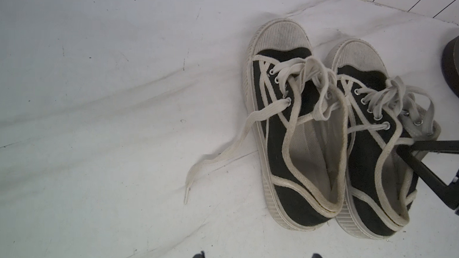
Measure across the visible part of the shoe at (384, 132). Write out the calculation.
Physical size: about 22.6 cm
Endpoints: (380, 58), (391, 235)
Size in pixels = sqrt((391 - 380)^2 + (235 - 58)^2) = 177 px
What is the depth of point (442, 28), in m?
0.36
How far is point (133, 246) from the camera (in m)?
0.21
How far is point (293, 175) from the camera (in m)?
0.20
